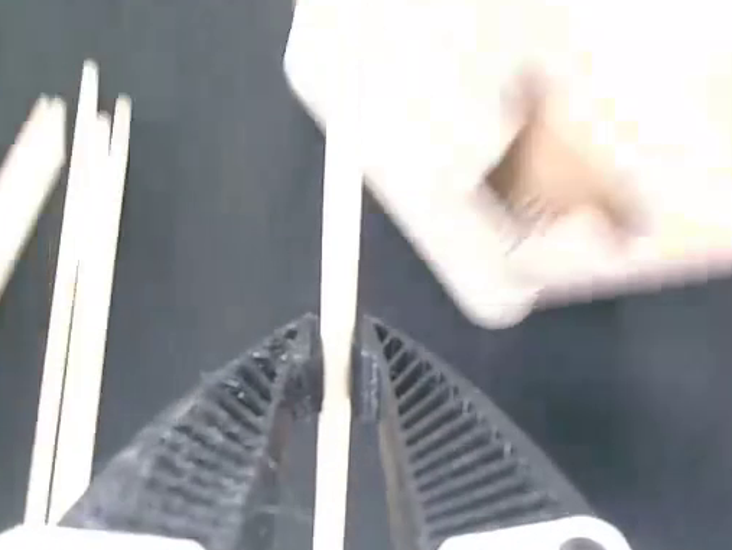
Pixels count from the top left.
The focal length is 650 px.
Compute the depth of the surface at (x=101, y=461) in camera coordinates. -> 23.6 centimetres.
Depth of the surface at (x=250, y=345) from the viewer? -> 24.4 centimetres.
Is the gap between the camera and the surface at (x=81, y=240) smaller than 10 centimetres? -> Nope.
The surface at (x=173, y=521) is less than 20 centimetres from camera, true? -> Yep.
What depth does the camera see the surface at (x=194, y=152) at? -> 24.5 centimetres.
